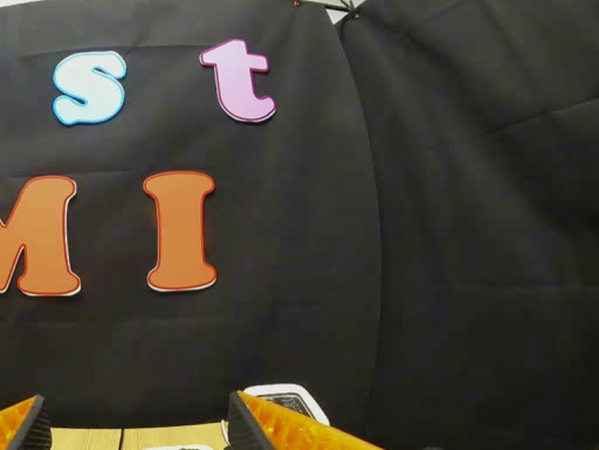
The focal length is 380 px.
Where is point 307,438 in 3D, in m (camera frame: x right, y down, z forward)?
(0.011, 0.080, 0.109)

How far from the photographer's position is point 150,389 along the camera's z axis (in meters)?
0.80

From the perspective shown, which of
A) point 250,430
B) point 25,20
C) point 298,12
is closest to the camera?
point 250,430

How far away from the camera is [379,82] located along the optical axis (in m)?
1.15

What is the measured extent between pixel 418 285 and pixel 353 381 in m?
0.36

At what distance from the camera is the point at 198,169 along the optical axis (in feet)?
2.98

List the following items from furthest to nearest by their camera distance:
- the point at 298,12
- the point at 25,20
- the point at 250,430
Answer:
the point at 298,12, the point at 25,20, the point at 250,430

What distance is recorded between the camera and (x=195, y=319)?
86.9 centimetres

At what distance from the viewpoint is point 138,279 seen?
815mm

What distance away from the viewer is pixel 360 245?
3.561 feet

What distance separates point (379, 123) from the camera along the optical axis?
1.16 metres

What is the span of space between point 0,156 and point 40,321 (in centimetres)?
49.5

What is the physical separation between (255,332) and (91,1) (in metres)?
1.23

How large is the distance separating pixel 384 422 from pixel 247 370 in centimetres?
51.1

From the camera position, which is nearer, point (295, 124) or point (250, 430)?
point (250, 430)

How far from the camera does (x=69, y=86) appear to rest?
0.78m

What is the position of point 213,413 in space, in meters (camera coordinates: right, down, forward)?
(-0.181, 0.566, 0.865)

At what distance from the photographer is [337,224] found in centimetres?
106.1

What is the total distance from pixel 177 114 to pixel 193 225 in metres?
0.34

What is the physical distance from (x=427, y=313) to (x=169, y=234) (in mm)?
755

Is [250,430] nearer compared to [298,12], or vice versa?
[250,430]

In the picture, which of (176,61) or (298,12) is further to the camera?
(298,12)

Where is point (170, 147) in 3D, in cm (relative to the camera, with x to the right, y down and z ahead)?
(-31.6, -22.7, 88.2)
